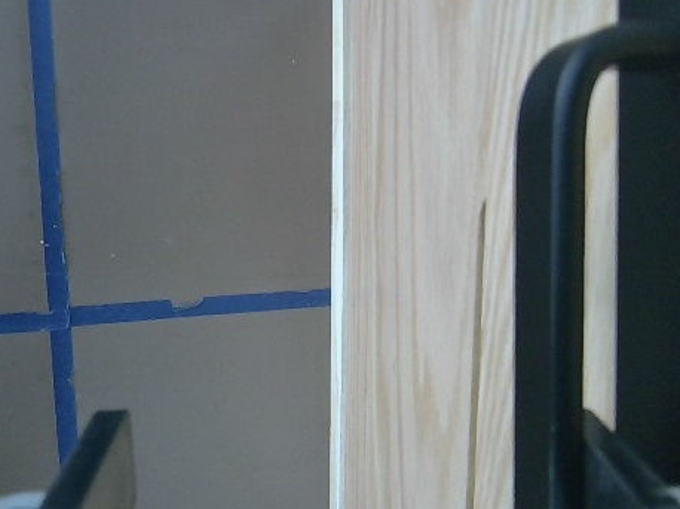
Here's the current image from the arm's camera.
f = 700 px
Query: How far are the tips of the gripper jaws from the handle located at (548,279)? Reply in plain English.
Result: Straight-line range from the fingertips to the handle located at (548,279): 2.4 in.
